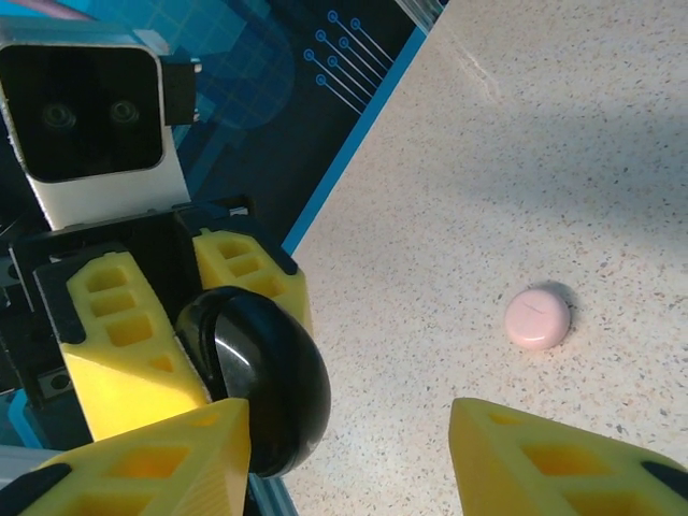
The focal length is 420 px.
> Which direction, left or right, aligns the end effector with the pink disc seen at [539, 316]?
Should be right.
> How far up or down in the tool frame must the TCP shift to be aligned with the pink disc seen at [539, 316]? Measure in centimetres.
Go 10.4 centimetres down.
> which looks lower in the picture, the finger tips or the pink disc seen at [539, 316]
In the picture, the finger tips appear lower than the pink disc seen at [539, 316].
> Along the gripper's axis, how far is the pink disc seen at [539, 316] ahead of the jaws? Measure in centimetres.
19.7 centimetres forward.
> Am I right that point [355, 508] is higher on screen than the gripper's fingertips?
No.
